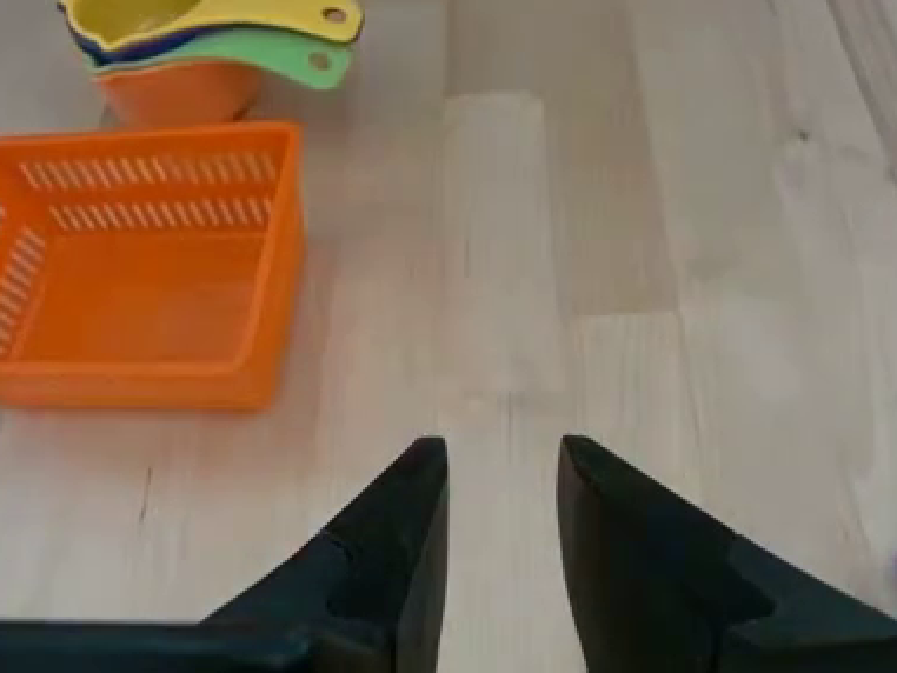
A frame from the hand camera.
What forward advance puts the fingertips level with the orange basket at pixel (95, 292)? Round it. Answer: 23 cm
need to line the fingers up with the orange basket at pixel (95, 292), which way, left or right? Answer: Left
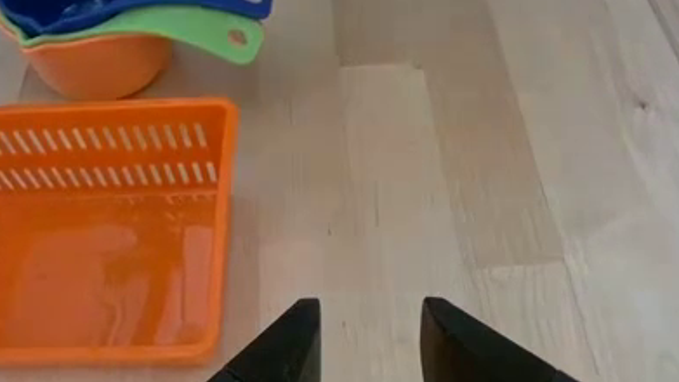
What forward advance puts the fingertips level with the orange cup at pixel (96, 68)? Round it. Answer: 20 cm
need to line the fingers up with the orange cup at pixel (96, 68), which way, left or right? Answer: Left
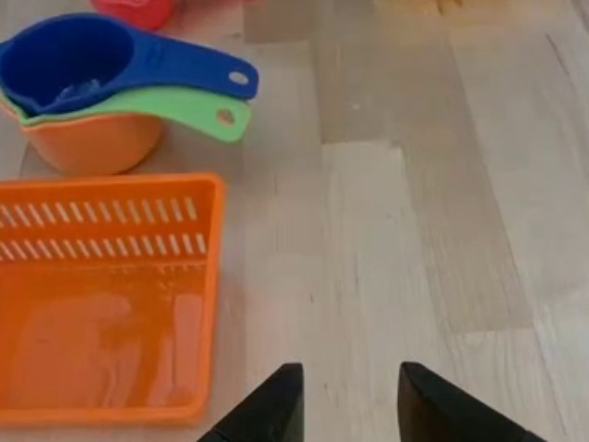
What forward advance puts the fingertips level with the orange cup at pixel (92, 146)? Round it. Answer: 20 cm
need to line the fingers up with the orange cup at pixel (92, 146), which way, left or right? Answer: Left
